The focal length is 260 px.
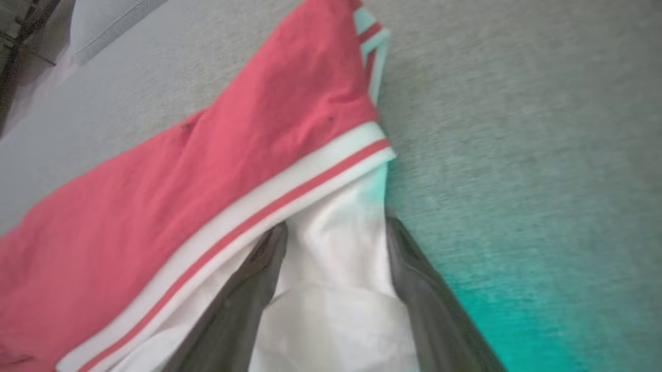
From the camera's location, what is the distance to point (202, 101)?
146 mm

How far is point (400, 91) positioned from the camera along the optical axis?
0.337 feet

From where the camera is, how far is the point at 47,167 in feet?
0.714

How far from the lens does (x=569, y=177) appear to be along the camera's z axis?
77 mm

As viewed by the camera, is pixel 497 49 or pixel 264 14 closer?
pixel 497 49

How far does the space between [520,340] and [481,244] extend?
0.095 feet

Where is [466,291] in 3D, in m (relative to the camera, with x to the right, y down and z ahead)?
(0.043, 0.027, 0.080)

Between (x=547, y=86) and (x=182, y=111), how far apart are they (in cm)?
17.8

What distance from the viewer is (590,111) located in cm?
7.9

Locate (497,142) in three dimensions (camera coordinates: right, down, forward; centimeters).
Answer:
(5.7, -2.2, 8.6)

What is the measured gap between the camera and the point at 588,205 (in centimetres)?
7.4

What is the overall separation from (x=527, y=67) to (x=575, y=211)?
0.175ft

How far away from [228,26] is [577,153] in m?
0.193

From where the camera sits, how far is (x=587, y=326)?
0.067 meters

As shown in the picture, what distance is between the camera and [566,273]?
0.072 m

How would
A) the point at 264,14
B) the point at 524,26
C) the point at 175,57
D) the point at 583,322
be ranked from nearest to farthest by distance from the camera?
the point at 583,322 → the point at 524,26 → the point at 264,14 → the point at 175,57

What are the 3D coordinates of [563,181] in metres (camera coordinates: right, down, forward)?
(0.073, -0.008, 0.077)

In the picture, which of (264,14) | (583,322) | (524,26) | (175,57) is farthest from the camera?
(175,57)

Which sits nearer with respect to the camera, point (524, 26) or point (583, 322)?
point (583, 322)

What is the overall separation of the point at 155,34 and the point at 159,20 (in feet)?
0.062

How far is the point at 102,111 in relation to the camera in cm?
19.8

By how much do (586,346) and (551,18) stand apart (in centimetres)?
11.2

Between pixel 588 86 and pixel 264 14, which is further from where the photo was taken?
pixel 264 14
